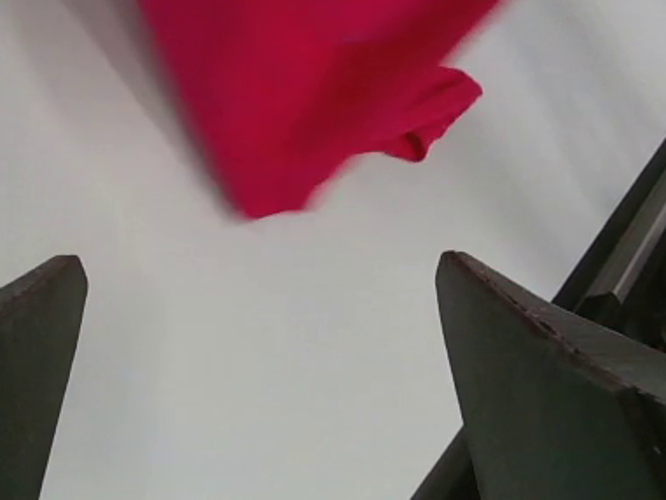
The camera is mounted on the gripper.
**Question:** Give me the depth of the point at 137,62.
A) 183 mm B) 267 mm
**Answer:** B

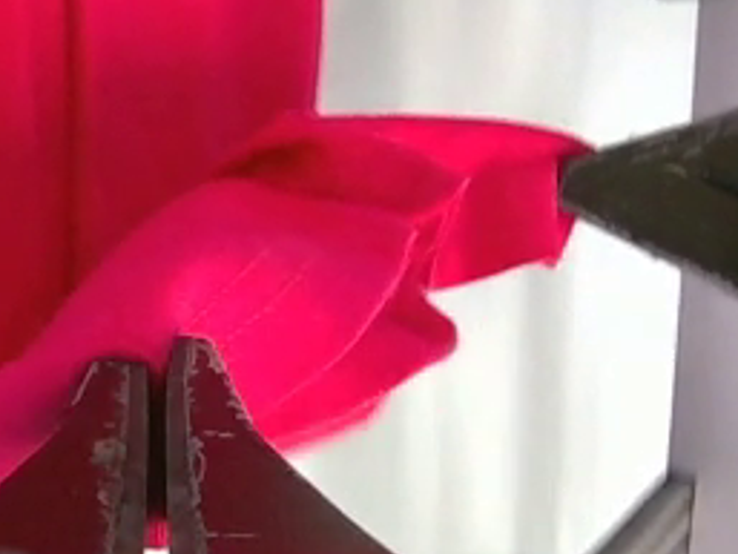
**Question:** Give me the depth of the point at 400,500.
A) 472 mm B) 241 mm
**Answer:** A

